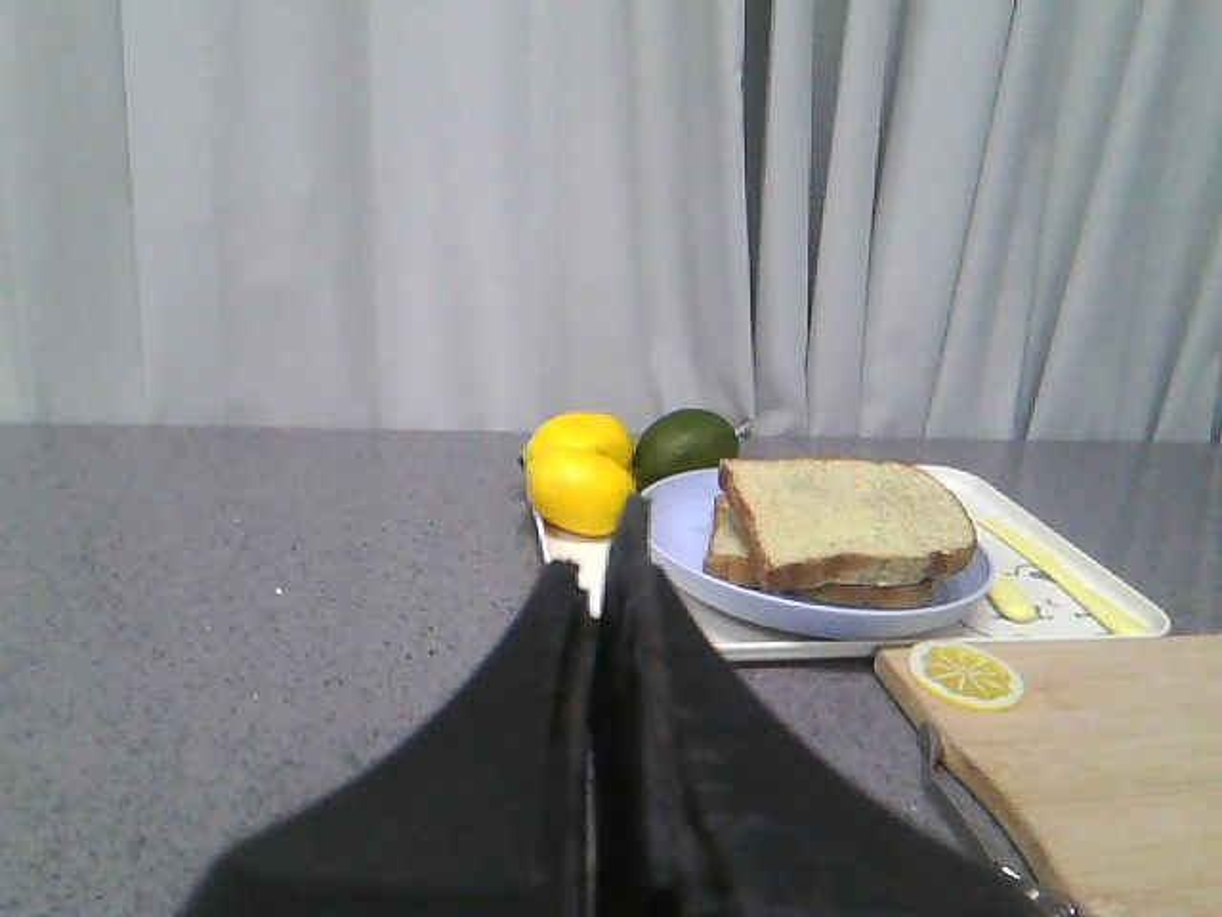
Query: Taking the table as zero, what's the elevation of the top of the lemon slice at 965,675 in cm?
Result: Measured up from the table, the highest point of the lemon slice at 965,675 is at 2.2 cm.
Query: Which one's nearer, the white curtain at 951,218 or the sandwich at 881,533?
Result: Measured from the camera, the closer of the white curtain at 951,218 and the sandwich at 881,533 is the sandwich.
